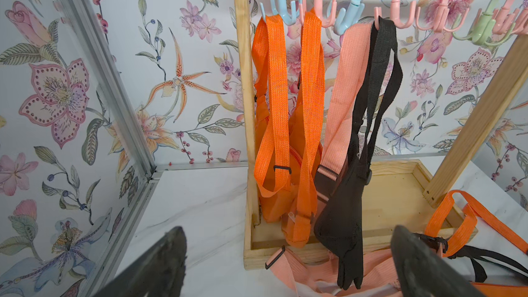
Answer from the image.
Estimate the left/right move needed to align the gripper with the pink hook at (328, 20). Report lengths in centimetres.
5.5 centimetres to the right
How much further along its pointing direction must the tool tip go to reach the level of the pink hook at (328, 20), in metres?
0.262 metres
